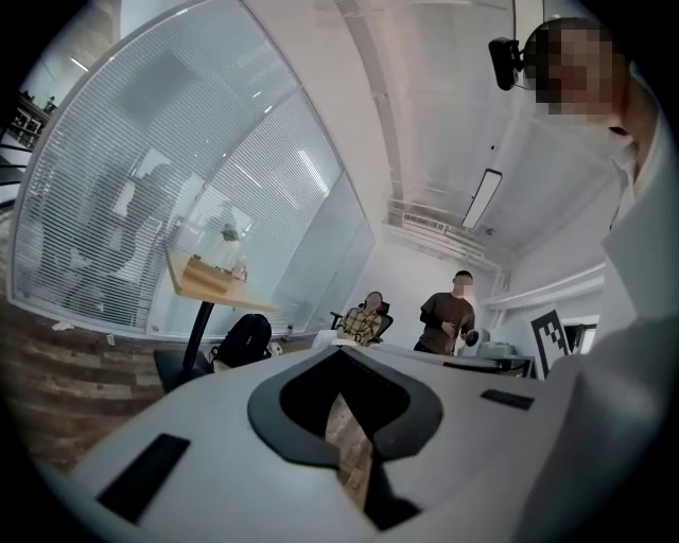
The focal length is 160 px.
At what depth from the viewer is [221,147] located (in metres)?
0.769

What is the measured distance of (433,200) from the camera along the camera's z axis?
2922 mm

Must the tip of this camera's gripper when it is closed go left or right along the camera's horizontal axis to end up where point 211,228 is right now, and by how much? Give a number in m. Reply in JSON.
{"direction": "left", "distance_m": 0.918}

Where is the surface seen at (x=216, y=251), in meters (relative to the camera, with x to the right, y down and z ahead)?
(-0.766, -0.114, 0.866)

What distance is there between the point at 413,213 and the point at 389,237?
0.844m

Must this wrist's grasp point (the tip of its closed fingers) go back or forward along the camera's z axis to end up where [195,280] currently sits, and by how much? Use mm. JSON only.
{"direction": "forward", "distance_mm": 473}

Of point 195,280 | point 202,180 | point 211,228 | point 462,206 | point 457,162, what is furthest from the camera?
point 462,206

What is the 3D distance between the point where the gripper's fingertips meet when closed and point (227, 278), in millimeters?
796

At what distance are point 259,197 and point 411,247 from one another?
11.343ft

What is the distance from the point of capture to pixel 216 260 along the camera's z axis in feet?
2.872

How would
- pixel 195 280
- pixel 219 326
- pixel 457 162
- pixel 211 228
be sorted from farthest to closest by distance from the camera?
pixel 457 162 → pixel 219 326 → pixel 211 228 → pixel 195 280

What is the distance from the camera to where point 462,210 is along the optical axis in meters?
2.631

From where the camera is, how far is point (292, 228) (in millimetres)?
1595

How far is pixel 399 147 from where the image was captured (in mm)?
2290

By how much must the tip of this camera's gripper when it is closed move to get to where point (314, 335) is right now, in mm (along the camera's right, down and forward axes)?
(-447, 1153, 2681)

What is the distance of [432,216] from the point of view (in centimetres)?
330.1

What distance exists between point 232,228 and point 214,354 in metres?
1.050

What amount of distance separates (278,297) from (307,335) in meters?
1.167

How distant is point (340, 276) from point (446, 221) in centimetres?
272.2

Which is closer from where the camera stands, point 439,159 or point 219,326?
point 219,326

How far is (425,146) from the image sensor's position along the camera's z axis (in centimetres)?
199.1

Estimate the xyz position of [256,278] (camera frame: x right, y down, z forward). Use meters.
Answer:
(-0.789, 0.081, 1.436)

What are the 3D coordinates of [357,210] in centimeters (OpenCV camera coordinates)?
(30.3, -98.0, 252.8)

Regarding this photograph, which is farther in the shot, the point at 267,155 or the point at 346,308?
the point at 346,308

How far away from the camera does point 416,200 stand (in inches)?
126.23

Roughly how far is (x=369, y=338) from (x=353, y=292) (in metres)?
2.089

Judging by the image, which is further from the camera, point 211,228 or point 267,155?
point 267,155
